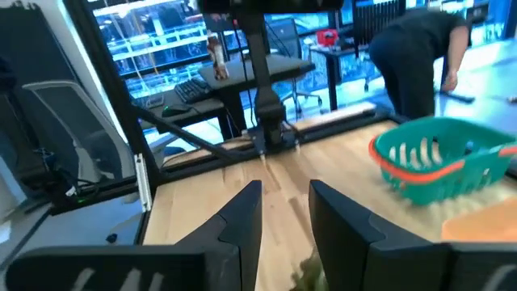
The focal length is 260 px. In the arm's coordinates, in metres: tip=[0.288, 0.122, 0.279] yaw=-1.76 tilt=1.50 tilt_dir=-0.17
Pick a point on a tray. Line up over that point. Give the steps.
Tray: pixel (485, 225)
Spot straight below the gripper: below the picture
Error right in the picture ~ 0.262 m
Error up in the picture ~ 0.210 m
Picture right, in the arm's axes = (cos(yaw), sin(yaw)) = (cos(-1.76), sin(-1.76)) = (-0.188, -0.982)
Picture up, in the arm's axes = (-sin(yaw), cos(yaw)) = (0.982, -0.188)
Move = error right * picture right + error up * picture up = 0.262 * (-0.188, -0.982) + 0.210 * (0.982, -0.188) = (0.157, -0.297) m
New position = tip + move = (0.288, 0.122) + (0.157, -0.297) = (0.445, -0.175) m
Length of the move = sqrt(0.157**2 + (-0.297)**2) = 0.336 m
Lined up already (within 0.02 m)? 0.336 >= 0.02, so no
